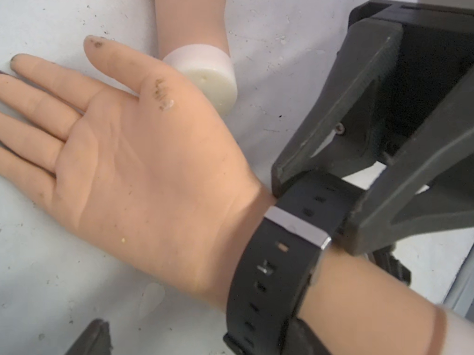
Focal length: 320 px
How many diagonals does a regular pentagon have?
A regular pentagon has five diagonals.
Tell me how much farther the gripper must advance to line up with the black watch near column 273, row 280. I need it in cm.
About 0.8cm
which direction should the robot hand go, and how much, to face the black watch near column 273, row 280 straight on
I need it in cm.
2.2cm to the right, 1.4cm up
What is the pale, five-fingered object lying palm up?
A mannequin hand
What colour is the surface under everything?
Light grey
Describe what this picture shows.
A dark gripper is at a black strap fastened around the wrist of a fake hand, which lies palm up on a pale surface near another skin-toned piece with a white end.
